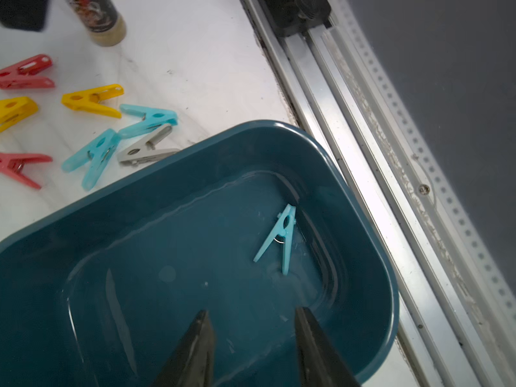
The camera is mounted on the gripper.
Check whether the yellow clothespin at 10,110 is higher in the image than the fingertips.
yes
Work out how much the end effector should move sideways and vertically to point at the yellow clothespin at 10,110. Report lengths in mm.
212mm to the left, 62mm up
